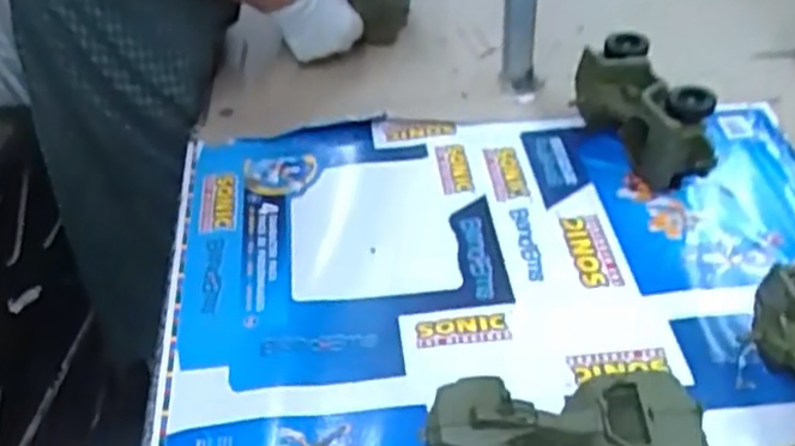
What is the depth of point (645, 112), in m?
0.782
